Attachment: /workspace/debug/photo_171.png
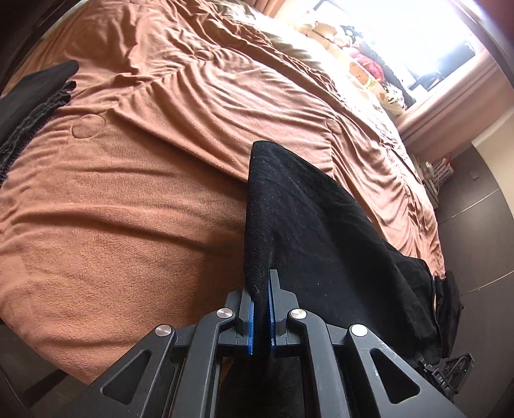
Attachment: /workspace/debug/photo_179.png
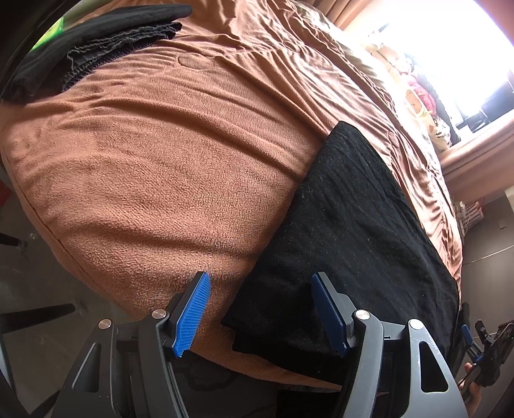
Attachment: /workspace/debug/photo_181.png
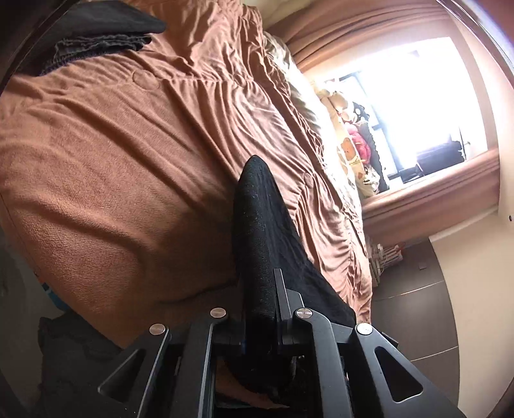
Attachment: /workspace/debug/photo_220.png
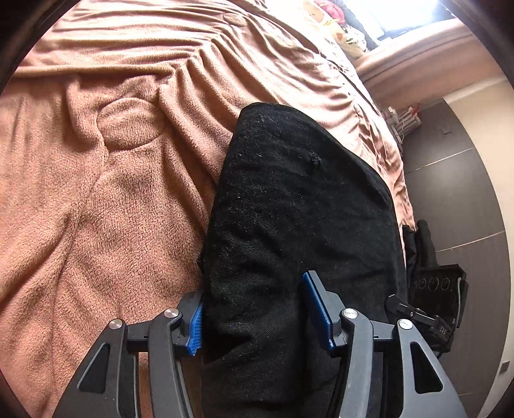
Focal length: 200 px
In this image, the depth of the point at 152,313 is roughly 0.09 meters.
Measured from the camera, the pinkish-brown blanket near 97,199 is 0.08 meters away.
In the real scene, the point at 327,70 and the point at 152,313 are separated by 0.57 meters, point to point.
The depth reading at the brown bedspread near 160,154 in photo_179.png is 0.14 meters.
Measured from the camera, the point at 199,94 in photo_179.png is 0.18 meters away.
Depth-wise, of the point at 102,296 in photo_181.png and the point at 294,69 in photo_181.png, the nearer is the point at 102,296 in photo_181.png.
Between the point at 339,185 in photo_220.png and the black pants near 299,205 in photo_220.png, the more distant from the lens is the point at 339,185 in photo_220.png.
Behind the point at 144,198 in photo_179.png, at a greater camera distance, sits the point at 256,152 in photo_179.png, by 0.06 meters.
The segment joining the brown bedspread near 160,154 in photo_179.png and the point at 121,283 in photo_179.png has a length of 0.10 meters.
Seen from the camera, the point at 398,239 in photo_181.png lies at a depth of 1.73 meters.
